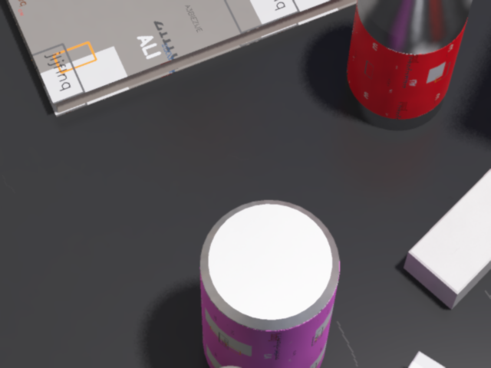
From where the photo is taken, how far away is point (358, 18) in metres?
0.82

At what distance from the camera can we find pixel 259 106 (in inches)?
35.36

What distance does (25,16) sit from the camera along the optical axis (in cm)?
90.2

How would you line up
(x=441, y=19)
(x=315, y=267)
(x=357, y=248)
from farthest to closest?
1. (x=357, y=248)
2. (x=441, y=19)
3. (x=315, y=267)

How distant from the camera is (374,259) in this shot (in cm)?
86.0

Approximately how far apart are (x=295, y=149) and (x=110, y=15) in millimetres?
134

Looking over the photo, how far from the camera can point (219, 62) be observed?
91.0 cm

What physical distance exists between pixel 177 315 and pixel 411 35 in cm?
19.8

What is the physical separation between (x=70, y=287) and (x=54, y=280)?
1.0 centimetres

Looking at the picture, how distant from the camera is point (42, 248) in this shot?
33.88 inches

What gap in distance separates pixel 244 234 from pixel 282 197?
144mm

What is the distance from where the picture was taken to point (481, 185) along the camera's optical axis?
851 mm

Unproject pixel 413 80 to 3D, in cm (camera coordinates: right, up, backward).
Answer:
(9.1, 5.6, -83.7)

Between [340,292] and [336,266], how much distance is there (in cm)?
12.4

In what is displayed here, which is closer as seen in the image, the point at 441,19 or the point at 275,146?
the point at 441,19

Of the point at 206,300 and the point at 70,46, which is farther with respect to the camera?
the point at 70,46

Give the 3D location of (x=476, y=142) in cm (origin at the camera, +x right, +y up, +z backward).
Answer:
(13.2, 2.4, -89.0)

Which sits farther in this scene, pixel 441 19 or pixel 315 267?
pixel 441 19

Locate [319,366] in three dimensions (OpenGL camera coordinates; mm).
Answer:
(40, -98, -828)

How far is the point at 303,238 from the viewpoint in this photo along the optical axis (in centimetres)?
73.3

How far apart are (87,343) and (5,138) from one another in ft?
0.44

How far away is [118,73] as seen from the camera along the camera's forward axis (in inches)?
34.92

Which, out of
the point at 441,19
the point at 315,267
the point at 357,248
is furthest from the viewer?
the point at 357,248
